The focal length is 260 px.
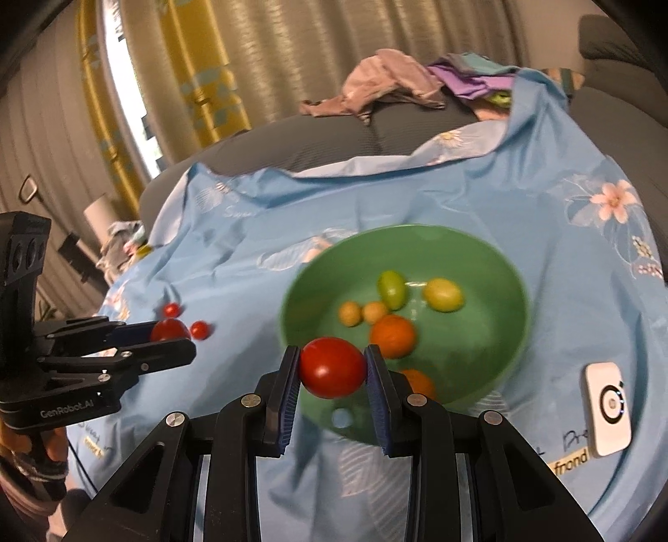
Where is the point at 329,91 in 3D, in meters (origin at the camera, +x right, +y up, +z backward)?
(-0.013, 0.768, -0.803)

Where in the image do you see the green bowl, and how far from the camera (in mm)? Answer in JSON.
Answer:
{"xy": [493, 267], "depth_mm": 206}

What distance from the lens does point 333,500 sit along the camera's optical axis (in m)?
0.145

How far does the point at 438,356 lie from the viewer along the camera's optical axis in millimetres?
225

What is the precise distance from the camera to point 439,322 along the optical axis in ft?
0.826

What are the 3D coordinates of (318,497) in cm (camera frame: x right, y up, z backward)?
(-1.1, -16.0, -14.6)

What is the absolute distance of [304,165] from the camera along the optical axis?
0.572 m

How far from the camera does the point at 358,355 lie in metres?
0.110

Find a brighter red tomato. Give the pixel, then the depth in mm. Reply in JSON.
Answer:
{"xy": [332, 367], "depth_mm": 102}

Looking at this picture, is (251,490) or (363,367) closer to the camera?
(251,490)

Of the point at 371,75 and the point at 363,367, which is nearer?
the point at 363,367

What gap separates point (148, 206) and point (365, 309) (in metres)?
0.787

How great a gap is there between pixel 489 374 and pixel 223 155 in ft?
2.372

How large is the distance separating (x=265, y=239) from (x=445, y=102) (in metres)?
0.548

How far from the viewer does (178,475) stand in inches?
1.75

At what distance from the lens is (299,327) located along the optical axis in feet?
0.746

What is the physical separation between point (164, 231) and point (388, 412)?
31.66 inches

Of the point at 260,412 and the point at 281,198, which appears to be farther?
the point at 281,198

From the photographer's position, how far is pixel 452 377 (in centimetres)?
20.2
